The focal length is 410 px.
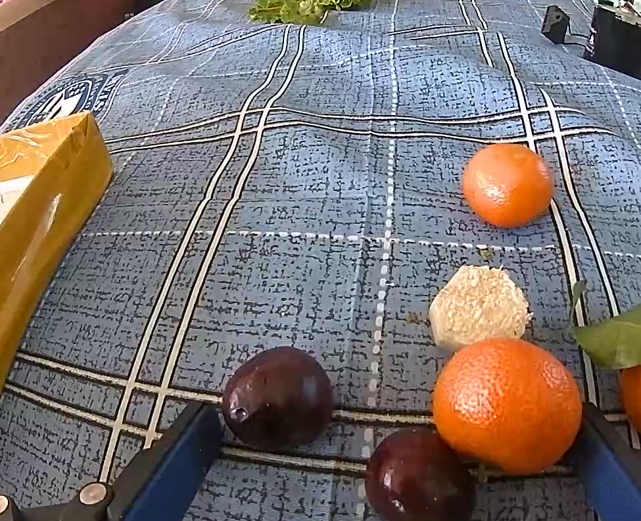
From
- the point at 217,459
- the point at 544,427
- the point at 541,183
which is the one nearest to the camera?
the point at 544,427

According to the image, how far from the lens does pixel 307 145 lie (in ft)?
0.62

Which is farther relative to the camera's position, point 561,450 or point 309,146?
point 309,146

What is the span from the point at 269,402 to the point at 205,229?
0.304 feet

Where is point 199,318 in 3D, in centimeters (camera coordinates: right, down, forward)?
(-4.4, 2.0, 14.0)

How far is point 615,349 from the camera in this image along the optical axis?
8.4 cm

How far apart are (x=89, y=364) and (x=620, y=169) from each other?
0.795ft

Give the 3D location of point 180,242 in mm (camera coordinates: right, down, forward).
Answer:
(-60, -8, 166)

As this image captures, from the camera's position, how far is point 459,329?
0.11 meters

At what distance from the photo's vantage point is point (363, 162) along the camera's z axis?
17.8 centimetres

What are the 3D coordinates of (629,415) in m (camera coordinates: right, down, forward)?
(0.088, 0.045, 0.086)

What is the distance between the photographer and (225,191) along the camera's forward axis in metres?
0.18

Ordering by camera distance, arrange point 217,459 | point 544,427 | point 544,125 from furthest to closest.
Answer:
point 544,125
point 217,459
point 544,427

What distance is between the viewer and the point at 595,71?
0.21 m

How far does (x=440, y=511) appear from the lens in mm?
74

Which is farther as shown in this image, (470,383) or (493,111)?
(493,111)

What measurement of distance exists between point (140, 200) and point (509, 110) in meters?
0.19

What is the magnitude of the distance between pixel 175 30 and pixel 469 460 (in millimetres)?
474

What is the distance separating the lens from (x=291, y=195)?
0.573ft

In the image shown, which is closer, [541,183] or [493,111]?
[541,183]

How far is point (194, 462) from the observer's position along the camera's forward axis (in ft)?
0.31

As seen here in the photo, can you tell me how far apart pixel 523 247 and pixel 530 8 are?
37.3 cm

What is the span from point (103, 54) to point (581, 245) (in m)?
0.50
